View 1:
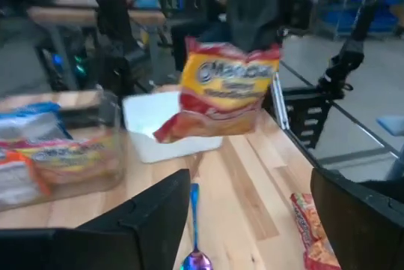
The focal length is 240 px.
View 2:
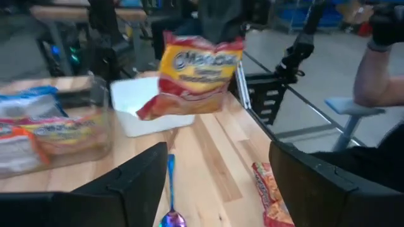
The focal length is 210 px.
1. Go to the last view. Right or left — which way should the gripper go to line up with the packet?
Left.
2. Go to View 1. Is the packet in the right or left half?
Left.
